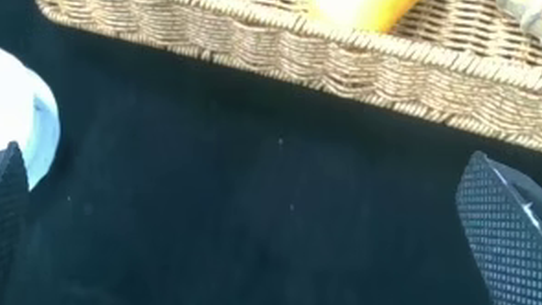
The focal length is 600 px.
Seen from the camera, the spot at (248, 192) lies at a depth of 13.3 in.
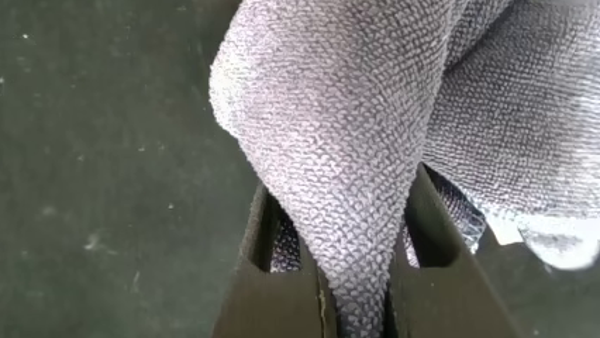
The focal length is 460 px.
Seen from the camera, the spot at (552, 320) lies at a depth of 9.0 in.
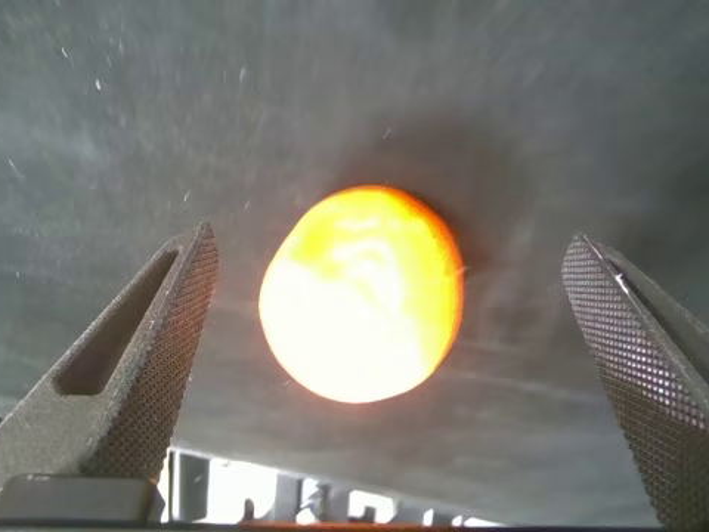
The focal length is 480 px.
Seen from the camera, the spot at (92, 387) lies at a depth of 3.5 in.
